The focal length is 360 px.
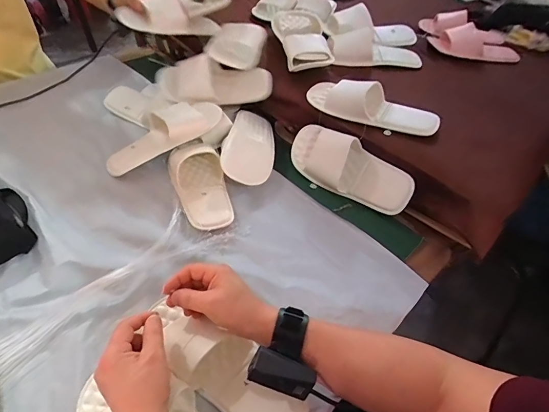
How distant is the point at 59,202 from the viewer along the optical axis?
0.620m

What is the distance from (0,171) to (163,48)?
543 millimetres

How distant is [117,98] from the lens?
2.638 ft

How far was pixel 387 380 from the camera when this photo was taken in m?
0.387

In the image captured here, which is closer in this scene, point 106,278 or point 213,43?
point 106,278

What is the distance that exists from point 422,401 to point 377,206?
35.6 centimetres

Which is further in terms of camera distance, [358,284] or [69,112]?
[69,112]

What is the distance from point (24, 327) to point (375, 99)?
2.194 feet

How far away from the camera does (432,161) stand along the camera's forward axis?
26.94 inches

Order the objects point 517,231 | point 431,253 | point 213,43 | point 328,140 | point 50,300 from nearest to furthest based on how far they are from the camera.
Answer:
point 50,300, point 431,253, point 328,140, point 213,43, point 517,231

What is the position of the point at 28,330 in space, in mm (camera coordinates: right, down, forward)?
(-322, 163, 475)

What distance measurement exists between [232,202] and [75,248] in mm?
258

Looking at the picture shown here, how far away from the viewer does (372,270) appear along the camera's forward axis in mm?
590

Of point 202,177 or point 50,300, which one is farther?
point 202,177

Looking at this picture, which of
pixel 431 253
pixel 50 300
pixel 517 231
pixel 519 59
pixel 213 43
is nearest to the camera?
pixel 50 300

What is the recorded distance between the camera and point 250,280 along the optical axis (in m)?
0.547

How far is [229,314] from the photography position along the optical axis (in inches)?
16.67

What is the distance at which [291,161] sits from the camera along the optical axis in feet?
2.362

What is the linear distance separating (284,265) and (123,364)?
0.917 feet

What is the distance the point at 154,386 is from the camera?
0.354 m

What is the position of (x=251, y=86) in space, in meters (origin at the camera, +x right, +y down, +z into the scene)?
(-0.048, -0.249, 0.760)

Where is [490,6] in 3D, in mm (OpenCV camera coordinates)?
(643, -591, 1083)

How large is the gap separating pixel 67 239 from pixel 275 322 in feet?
1.194
